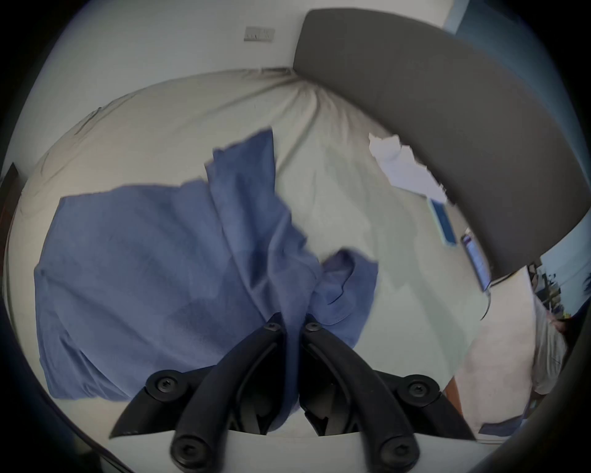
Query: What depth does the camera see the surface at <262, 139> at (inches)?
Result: That's 11.7 in.
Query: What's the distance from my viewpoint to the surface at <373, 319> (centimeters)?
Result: Approximately 19.2 cm.
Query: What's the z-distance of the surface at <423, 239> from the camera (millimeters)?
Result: 279 mm.
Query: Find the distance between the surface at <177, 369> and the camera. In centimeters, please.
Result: The surface at <177, 369> sits about 11.6 cm away.
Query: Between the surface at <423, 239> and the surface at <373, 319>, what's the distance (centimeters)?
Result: My estimate is 19.7 cm.
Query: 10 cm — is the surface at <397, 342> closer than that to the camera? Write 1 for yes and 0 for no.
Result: 0
